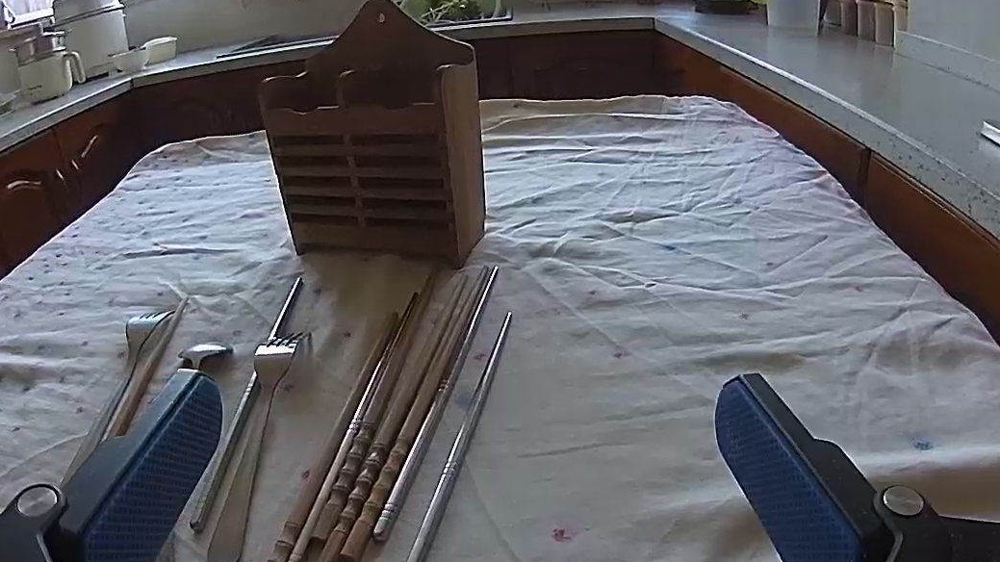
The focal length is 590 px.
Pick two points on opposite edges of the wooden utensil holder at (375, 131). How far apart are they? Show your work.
True size ≈ 18.6 cm
Edges: (363, 5), (378, 250)
Apparent size = √((378 - 363)² + (250 - 5)²) = 245 px
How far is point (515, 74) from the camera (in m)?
1.412
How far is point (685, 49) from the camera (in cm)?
110.6
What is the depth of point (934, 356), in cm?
24.2
